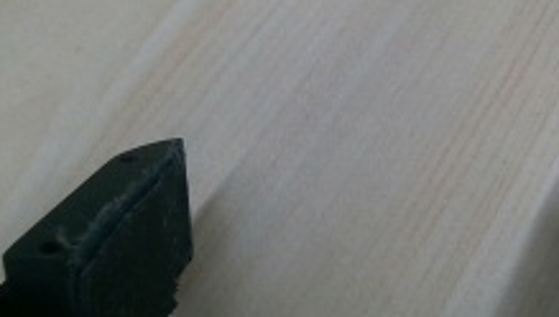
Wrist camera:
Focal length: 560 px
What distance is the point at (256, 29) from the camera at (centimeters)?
It's roughly 12.4 cm from the lens.
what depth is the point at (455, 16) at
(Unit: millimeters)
That's 120 mm.
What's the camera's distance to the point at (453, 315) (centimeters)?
I'd say 9.7 cm.
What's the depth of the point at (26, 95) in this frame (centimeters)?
12.3 cm or so.
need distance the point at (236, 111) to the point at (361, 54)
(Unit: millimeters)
29 mm or so.
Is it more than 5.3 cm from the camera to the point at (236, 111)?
Yes
